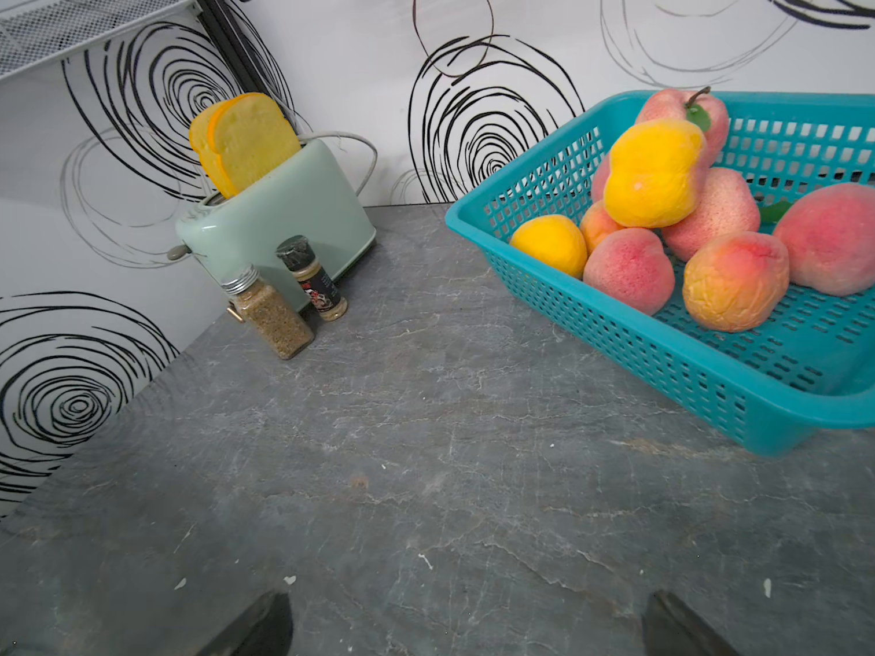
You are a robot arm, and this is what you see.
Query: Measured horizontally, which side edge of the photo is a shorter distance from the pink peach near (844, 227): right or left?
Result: right
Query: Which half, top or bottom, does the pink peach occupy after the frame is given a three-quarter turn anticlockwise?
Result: bottom
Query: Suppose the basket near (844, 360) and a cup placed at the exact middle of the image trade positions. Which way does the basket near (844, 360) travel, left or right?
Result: left
